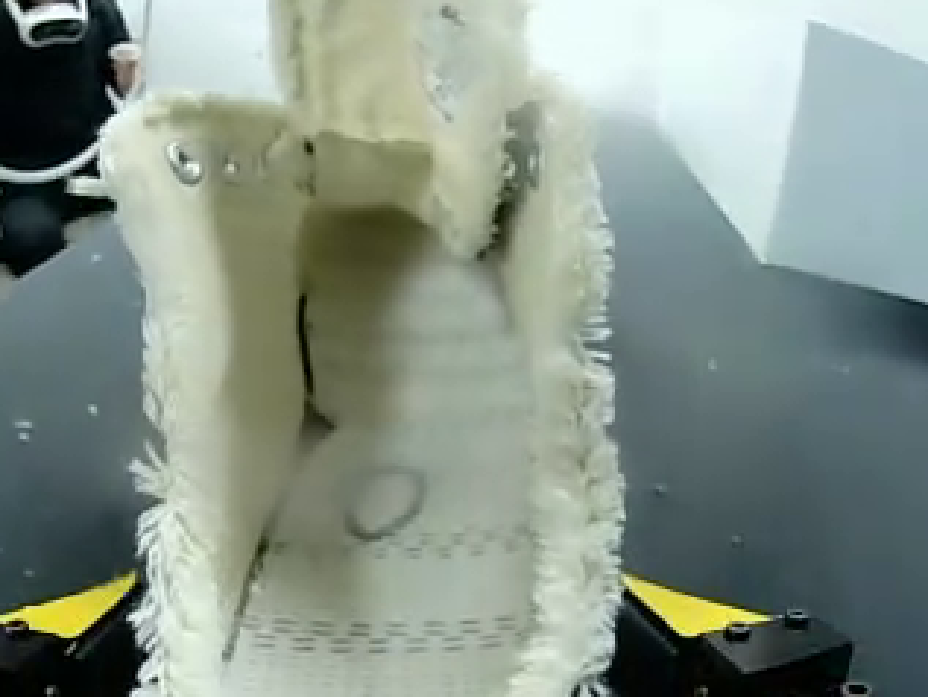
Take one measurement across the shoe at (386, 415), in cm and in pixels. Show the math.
Actual span ~ 7.2 cm
Opposite edges: (156, 428), (609, 403)
Span in the image = sqrt((609 - 156)**2 + (428 - 403)**2) = 454 px
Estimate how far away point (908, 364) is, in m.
0.214
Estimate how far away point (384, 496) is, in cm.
14.7
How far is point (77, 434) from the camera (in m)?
0.178
